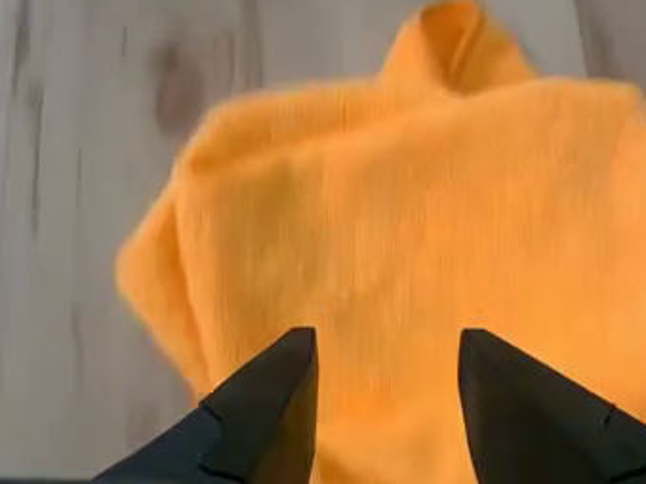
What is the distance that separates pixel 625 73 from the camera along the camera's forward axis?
244 mm

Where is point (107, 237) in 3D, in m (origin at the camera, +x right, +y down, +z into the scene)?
(-0.072, -0.002, 0.209)

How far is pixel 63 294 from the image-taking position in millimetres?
203

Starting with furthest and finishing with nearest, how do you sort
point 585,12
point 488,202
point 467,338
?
1. point 585,12
2. point 488,202
3. point 467,338

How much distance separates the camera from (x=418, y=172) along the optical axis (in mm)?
192

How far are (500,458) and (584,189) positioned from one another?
0.125m

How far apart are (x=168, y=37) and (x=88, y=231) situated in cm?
7.8

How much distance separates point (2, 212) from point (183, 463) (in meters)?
0.177

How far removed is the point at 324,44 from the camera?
0.234m

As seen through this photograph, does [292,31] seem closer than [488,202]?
No

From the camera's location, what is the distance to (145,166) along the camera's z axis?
0.708ft

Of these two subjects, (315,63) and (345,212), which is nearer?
(345,212)

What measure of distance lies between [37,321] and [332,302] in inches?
3.78

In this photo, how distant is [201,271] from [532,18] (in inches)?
6.57

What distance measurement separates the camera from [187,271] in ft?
0.618

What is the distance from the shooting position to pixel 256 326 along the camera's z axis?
0.602 feet

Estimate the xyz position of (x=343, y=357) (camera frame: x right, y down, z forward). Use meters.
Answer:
(0.006, 0.034, 0.183)

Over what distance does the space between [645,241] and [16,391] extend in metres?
0.197

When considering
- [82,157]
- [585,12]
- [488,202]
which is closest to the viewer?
[488,202]

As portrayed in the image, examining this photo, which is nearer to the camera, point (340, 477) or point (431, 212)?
point (340, 477)

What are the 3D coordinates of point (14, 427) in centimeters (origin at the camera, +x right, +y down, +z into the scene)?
(-9.5, 5.8, 19.1)

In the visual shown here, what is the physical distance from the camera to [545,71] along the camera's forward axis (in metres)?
0.241

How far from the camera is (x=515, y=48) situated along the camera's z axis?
233 millimetres
